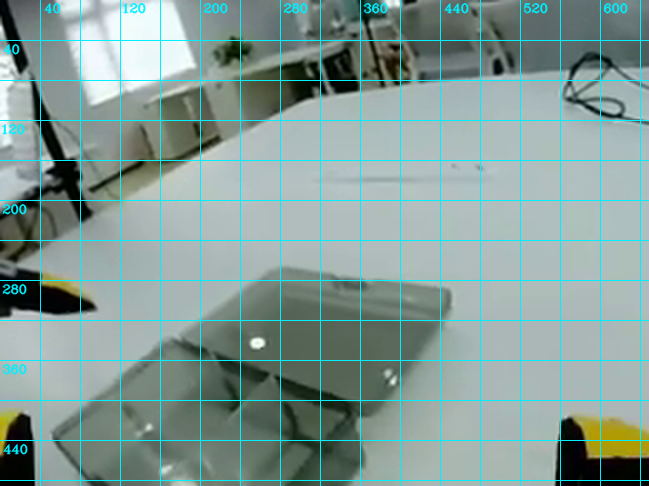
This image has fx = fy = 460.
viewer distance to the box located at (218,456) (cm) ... 26.1
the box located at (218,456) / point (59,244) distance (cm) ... 67.7
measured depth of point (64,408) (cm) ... 33.2
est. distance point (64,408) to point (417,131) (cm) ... 66.7
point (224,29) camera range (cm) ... 555.0
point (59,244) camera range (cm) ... 76.5
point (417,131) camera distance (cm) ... 76.1
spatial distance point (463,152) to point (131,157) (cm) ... 490.8
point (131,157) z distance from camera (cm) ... 482.2
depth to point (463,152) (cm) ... 61.3
